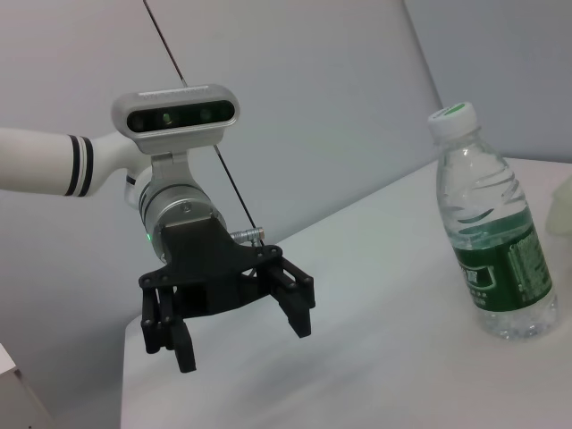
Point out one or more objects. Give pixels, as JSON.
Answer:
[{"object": "water bottle", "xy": [491, 237]}]

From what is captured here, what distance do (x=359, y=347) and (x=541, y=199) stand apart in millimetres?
288

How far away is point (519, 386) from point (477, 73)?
518mm

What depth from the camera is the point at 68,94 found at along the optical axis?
756 millimetres

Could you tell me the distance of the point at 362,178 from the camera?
896 millimetres

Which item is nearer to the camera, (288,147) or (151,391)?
(151,391)

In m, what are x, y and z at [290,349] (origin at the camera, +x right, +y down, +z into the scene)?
(-0.002, 0.133, 0.539)

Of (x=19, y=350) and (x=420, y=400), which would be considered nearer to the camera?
(x=420, y=400)

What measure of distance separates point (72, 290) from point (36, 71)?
1.033 ft

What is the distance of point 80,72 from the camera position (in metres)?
0.755

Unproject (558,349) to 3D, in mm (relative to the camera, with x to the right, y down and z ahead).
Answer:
(187, 94, 384)

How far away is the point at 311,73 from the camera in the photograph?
32.93 inches

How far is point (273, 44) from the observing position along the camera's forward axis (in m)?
0.814

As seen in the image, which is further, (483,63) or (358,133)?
(358,133)

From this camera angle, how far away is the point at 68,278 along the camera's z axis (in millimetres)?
800

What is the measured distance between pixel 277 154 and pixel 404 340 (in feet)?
1.468

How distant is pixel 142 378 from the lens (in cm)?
61.8

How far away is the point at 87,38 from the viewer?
749 millimetres
